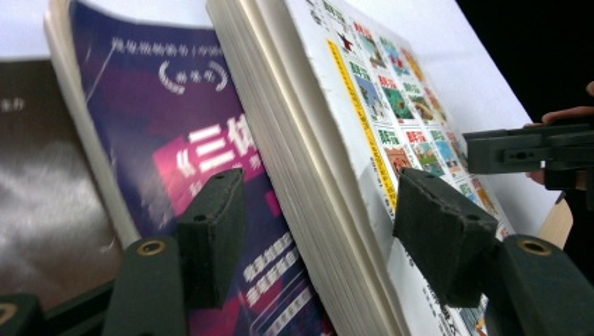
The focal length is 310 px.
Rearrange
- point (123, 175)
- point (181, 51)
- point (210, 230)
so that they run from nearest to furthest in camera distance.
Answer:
point (210, 230), point (123, 175), point (181, 51)

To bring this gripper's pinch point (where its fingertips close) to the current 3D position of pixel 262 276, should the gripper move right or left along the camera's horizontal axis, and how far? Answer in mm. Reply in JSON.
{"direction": "left", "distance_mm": 22}

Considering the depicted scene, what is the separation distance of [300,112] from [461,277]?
3.04 inches

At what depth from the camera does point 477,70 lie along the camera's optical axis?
381 millimetres

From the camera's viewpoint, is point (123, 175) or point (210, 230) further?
point (123, 175)

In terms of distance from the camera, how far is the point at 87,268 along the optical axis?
9.7 cm

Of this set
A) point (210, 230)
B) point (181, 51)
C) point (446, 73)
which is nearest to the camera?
point (210, 230)

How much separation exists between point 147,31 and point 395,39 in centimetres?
17.8

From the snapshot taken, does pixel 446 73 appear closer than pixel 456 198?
No

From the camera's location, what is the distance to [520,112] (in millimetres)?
412

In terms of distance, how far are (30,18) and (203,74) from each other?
0.072 metres

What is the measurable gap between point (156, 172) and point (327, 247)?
68 mm

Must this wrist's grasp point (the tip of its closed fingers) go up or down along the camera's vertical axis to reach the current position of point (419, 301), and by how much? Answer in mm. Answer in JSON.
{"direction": "down", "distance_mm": 44}

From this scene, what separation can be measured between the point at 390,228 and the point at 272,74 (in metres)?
0.074

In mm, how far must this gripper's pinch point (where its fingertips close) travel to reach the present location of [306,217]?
15

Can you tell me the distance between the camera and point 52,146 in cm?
10.4

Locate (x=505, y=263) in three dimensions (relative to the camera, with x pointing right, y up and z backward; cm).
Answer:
(4.2, -1.9, -6.1)

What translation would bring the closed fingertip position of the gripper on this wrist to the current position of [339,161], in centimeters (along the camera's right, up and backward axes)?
(0.7, 1.0, -0.2)

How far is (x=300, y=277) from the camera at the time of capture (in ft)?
0.403

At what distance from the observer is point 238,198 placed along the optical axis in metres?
0.088

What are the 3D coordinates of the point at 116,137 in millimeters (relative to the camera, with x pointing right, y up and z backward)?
(-59, 10, -100)

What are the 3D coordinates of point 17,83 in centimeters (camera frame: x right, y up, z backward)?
(-9.7, 3.0, -10.5)

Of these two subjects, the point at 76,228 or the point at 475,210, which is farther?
the point at 76,228

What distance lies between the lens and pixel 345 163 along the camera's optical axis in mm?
115

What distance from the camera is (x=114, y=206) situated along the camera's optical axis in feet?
0.329

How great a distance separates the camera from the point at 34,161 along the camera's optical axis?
0.100 metres

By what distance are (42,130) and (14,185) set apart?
0.066ft
